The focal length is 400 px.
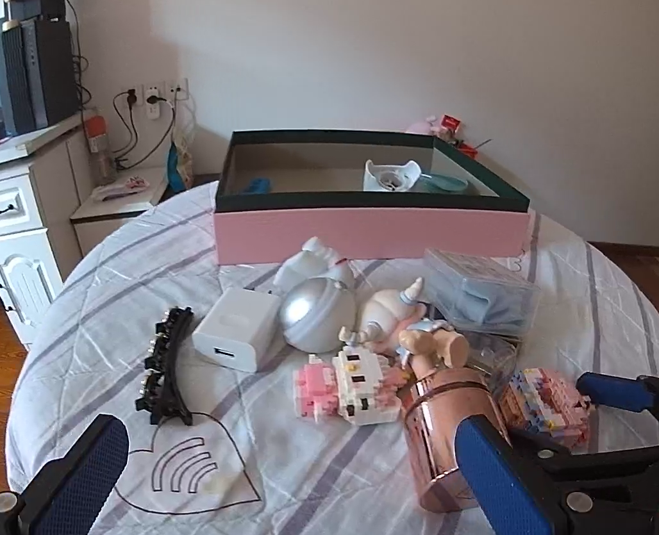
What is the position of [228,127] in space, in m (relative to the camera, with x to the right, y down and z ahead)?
(-0.365, -0.532, 1.382)

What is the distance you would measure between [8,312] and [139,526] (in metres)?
1.321

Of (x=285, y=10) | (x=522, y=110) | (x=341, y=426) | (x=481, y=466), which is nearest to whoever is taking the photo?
(x=481, y=466)

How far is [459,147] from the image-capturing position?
1.435 meters

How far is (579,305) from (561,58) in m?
1.773

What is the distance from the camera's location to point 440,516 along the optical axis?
0.466 feet

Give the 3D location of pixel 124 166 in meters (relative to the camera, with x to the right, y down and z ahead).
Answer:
(-0.769, -0.405, 1.334)

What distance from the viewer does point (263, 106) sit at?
136.6cm

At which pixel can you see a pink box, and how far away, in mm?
(372,231), 319 mm

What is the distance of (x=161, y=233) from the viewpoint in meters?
0.347

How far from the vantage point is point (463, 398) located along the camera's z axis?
6.20 inches

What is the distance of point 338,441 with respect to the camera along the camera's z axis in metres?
0.177

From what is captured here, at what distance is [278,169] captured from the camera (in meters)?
0.506

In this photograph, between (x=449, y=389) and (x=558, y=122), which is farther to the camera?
(x=558, y=122)

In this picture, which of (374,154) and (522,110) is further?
(522,110)

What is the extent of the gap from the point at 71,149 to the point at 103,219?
273 millimetres

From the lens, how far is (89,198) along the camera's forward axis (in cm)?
114.1

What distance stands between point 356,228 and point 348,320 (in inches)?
4.54
